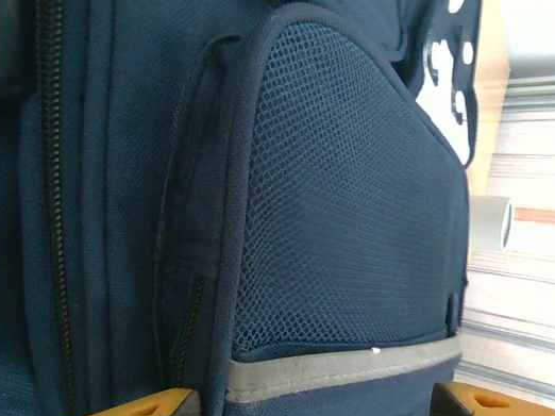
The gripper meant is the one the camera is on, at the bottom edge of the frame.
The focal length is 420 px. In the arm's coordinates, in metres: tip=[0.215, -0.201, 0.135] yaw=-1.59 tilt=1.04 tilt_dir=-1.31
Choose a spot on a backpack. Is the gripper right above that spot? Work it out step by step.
Backpack: at (222, 212)
Where the gripper would land: (264, 386)
Error right in the picture ≈ -0.003 m
Error up in the picture ≈ 0.042 m
Picture right, in the arm's axes = (cos(yaw), sin(yaw)) = (cos(-1.59), sin(-1.59)) = (-0.019, -1.000)
Picture up, in the arm's axes = (-sin(yaw), cos(yaw)) = (1.000, -0.019)
Move = error right * picture right + error up * picture up = -0.003 * (-0.019, -1.000) + 0.042 * (1.000, -0.019) = (0.042, 0.002) m
New position = tip + move = (0.215, -0.201) + (0.042, 0.002) = (0.257, -0.199) m
Distance to move = sqrt(0.042^2 + 0.002^2) = 0.042 m
Lined up (within 0.02 m)? 0.042 >= 0.02, so no
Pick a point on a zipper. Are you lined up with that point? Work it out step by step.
Zipper: at (199, 282)
Where the gripper would land: (264, 386)
Error right in the picture ≈ -0.006 m
Error up in the picture ≈ 0.026 m
Picture right, in the arm's axes = (cos(yaw), sin(yaw)) = (cos(-1.59), sin(-1.59)) = (-0.019, -1.000)
Picture up, in the arm's axes = (-sin(yaw), cos(yaw)) = (1.000, -0.019)
Move = error right * picture right + error up * picture up = -0.006 * (-0.019, -1.000) + 0.026 * (1.000, -0.019) = (0.026, 0.006) m
New position = tip + move = (0.215, -0.201) + (0.026, 0.006) = (0.241, -0.195) m
Distance to move = sqrt(0.026^2 + 0.006^2) = 0.027 m
Lined up (within 0.02 m)? 0.027 >= 0.02, so no
